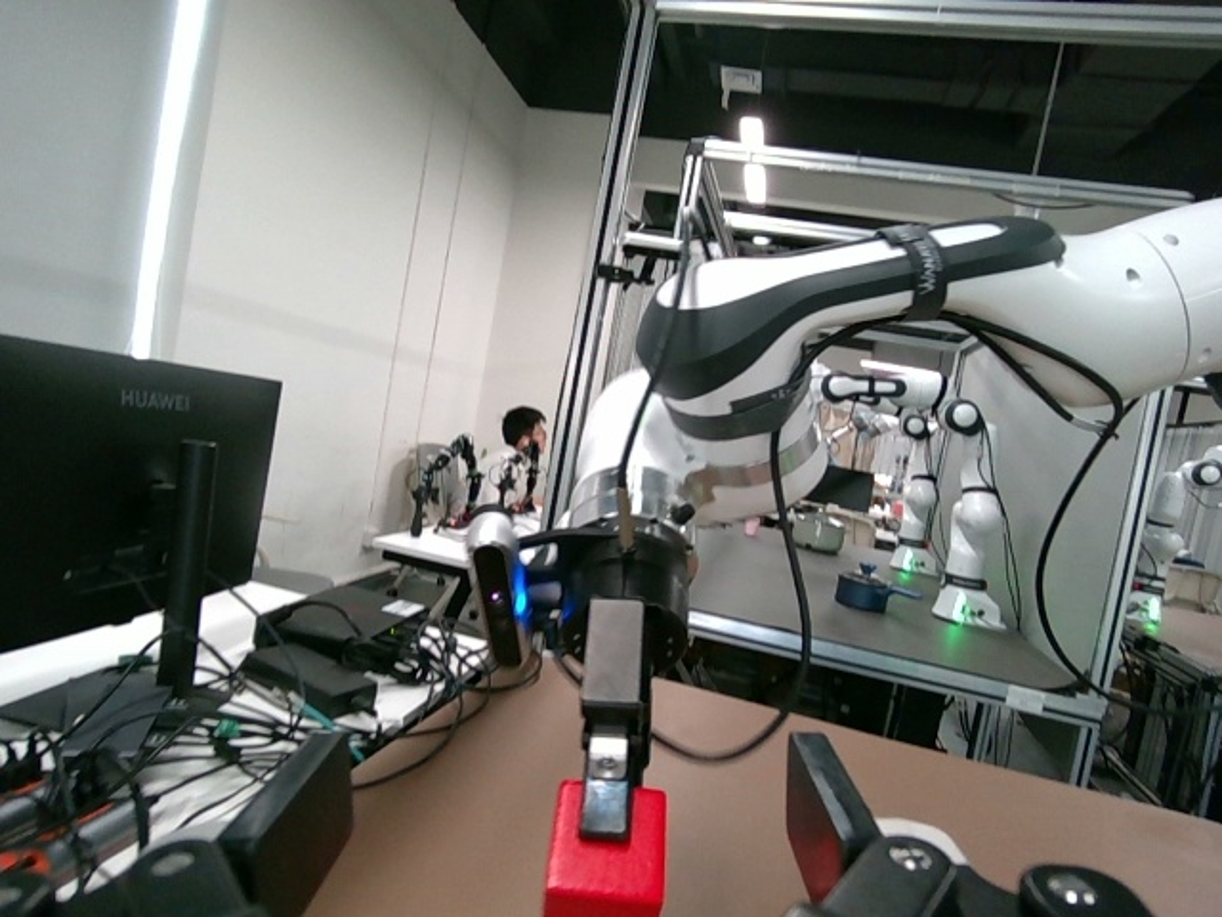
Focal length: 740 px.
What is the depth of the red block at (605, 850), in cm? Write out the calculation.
True span: about 5.6 cm
Endpoints: (551, 848), (665, 854)
Apparent span = sqrt((665 - 551)^2 + (854 - 848)^2) = 114 px
Distance = focal length * true span / apparent span = 740 * 5.6 / 114 = 36.4 cm
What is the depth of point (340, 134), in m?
3.559
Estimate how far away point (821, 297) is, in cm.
49.0
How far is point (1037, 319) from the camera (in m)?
0.480
